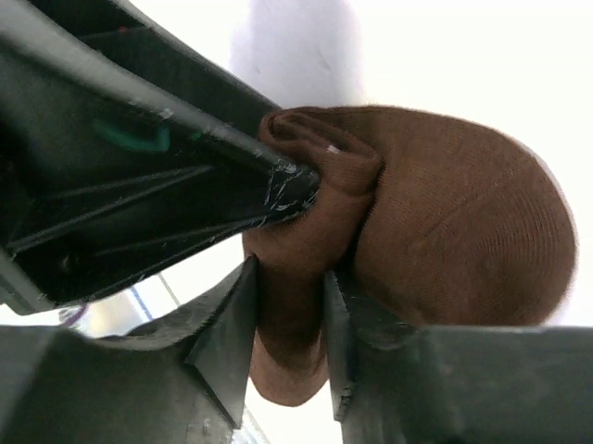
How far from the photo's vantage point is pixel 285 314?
0.430 ft

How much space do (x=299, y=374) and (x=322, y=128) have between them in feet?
0.30

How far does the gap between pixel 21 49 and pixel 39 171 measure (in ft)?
0.10

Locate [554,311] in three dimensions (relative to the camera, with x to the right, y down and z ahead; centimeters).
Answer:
(6.4, 2.3, 9.2)

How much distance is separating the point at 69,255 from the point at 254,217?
51mm

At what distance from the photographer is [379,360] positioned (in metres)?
0.04

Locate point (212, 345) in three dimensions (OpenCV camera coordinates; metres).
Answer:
(-0.017, 0.024, 0.068)

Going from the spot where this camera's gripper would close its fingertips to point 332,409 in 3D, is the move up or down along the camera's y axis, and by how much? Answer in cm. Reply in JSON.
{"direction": "down", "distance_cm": 1.9}

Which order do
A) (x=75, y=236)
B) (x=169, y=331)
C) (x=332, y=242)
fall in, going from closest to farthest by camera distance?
(x=169, y=331) < (x=75, y=236) < (x=332, y=242)

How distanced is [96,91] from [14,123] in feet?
0.06

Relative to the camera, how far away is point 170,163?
90mm

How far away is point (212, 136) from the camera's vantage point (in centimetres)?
8.9

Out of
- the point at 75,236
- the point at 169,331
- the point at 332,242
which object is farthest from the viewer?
the point at 332,242

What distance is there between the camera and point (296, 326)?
13.2 cm

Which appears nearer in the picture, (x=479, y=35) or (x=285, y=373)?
(x=479, y=35)

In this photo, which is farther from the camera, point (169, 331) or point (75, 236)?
point (75, 236)

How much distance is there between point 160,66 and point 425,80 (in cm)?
8.1

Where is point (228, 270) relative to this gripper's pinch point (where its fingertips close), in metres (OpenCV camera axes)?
(-0.040, 0.012, 0.070)

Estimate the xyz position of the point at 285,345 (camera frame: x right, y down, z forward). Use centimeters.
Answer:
(-0.7, 4.6, 13.4)

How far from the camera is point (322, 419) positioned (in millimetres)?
208

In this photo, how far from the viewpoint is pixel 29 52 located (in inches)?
2.50

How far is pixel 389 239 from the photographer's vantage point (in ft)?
0.36

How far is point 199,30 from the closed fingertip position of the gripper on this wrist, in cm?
10.9

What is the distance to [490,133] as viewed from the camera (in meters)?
0.09

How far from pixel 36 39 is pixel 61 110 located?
0.046ft

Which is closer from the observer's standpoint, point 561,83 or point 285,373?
point 561,83

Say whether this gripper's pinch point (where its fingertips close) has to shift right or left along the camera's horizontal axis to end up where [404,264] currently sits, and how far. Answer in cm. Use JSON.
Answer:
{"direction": "right", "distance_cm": 3.5}
